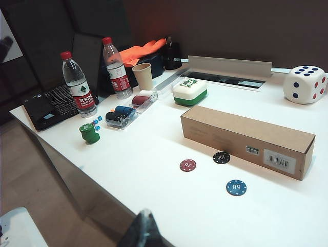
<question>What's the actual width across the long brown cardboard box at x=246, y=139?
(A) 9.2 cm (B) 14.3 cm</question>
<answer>A</answer>
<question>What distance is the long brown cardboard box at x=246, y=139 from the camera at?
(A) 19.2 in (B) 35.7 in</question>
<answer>A</answer>
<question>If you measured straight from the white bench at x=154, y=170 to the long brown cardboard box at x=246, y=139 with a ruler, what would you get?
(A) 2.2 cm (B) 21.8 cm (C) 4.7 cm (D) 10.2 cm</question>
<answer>B</answer>
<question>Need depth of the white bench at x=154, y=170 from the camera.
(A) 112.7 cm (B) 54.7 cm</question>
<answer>B</answer>
